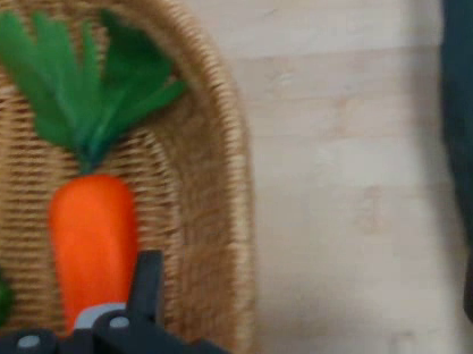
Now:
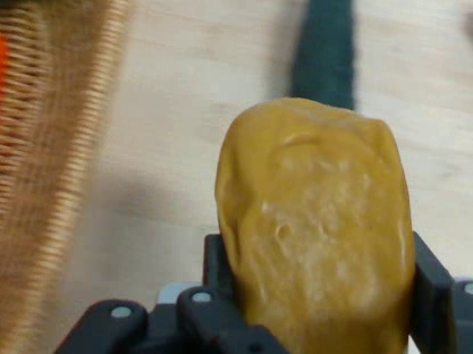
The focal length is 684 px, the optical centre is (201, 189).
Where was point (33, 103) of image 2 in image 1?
[172, 237]
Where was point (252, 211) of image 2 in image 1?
out of view
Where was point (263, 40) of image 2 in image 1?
[398, 100]
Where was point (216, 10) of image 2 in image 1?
[336, 81]
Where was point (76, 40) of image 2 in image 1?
[198, 159]
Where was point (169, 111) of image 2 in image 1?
[314, 210]
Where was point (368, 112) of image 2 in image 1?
out of view
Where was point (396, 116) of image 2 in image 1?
out of view
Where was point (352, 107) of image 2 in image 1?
out of view
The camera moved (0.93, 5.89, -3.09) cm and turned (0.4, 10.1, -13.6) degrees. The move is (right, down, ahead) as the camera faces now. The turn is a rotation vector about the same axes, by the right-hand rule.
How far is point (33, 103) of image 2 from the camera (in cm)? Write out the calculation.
Same point in image 1: (172, 237)
Lens distortion: small
With the camera's turn undone = (172, 237) rotated by (-0.4, -10.1, 13.6) degrees = (39, 220)
Parallax in y = 220 − 103 = 117 px
Pixels from centre = 220 − 189 = 31 px
Depth = (focal length × move down − pixels from centre × move ahead) / parallax = (684 × 5.89 − 31 × (-3.09)) / 117 = (4028.76 − (-95.79)) / 117 = 4124.55 / 117 = 35.3 cm
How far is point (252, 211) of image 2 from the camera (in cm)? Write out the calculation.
Same point in image 1: out of view, so can't triangulate
Depth ≈ 16.4 cm
